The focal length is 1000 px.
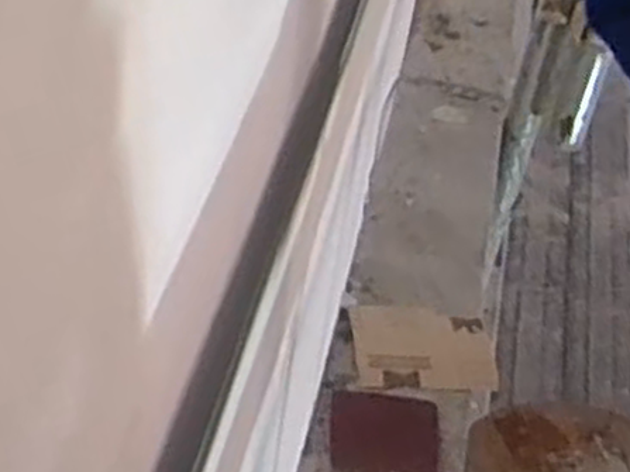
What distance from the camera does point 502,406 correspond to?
1.869 meters

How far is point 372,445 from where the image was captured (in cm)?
89.8

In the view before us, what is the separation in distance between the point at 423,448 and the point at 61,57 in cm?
57.5

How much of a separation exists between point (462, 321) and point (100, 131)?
1.953ft

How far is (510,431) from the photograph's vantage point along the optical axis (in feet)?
5.946

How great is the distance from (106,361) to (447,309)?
52.7 cm

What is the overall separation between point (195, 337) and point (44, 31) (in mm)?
513

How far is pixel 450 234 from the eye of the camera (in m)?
1.131

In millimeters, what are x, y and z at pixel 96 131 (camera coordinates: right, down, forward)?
(-114, -54, 517)

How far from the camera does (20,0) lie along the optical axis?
0.395 metres

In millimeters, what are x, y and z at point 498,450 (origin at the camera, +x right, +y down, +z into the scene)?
(329, 387, 1791)

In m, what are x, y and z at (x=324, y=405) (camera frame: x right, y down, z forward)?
(0.009, 0.159, 0.928)

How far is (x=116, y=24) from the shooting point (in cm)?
50.8

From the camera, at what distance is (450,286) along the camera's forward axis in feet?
3.569

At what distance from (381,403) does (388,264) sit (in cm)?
21.3

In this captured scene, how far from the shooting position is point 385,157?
4.128 feet

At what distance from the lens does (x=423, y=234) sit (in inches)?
44.63
